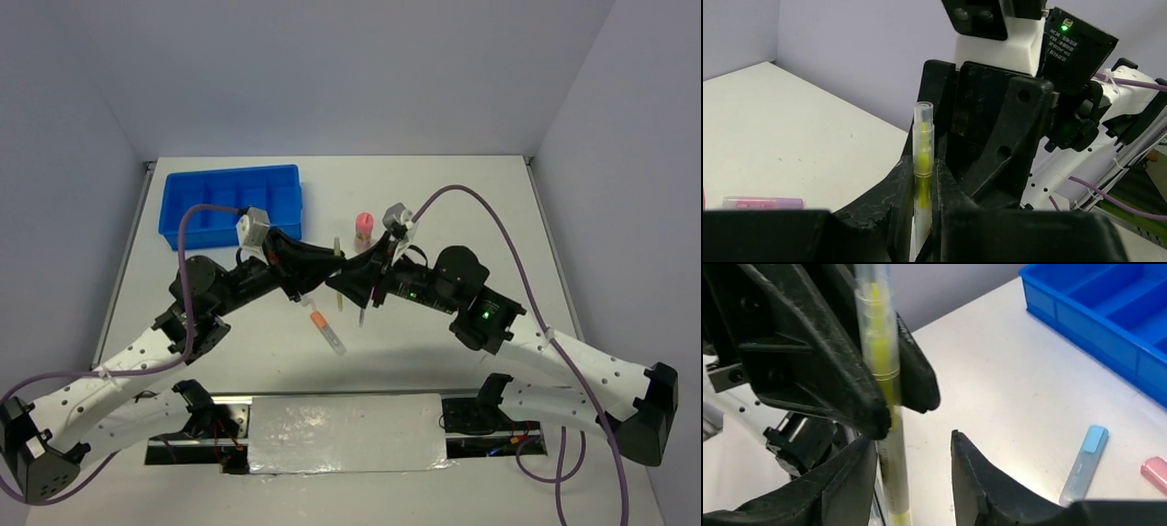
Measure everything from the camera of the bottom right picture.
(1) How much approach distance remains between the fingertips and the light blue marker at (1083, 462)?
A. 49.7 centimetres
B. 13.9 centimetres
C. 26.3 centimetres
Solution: B
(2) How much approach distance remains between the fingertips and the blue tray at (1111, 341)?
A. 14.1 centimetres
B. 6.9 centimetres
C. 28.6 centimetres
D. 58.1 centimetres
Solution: C
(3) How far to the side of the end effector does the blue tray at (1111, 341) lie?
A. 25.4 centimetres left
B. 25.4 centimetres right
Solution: B
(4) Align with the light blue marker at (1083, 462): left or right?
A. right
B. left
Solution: A
